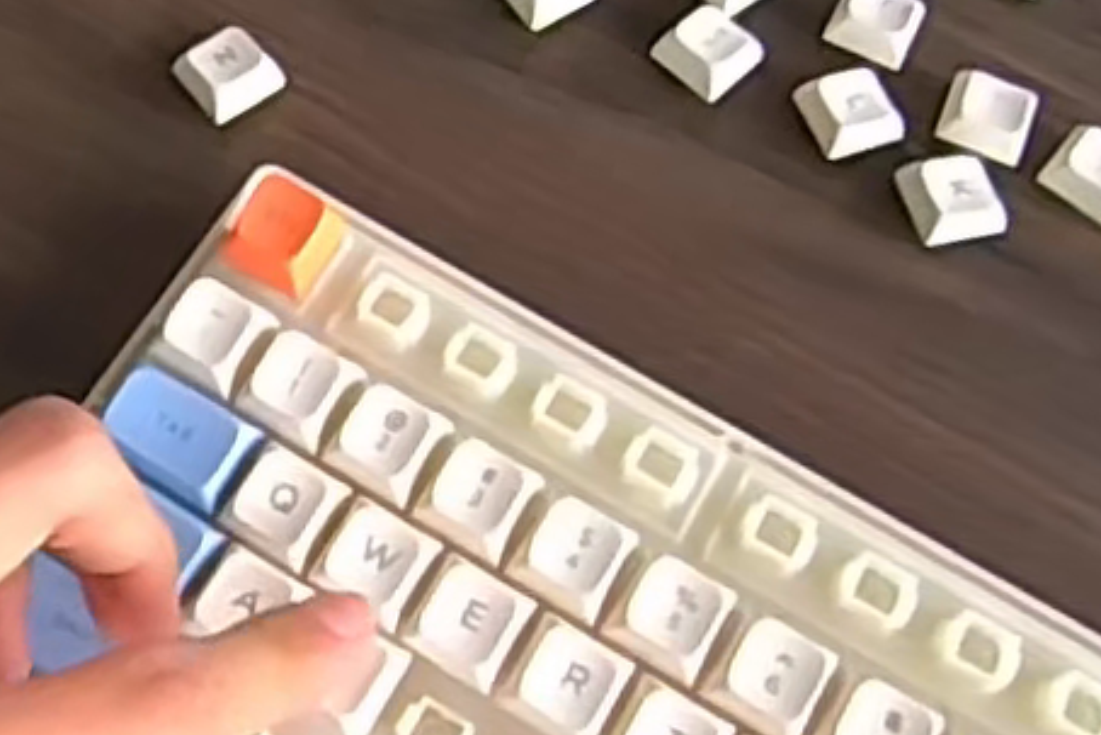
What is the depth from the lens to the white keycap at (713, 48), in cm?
34.6
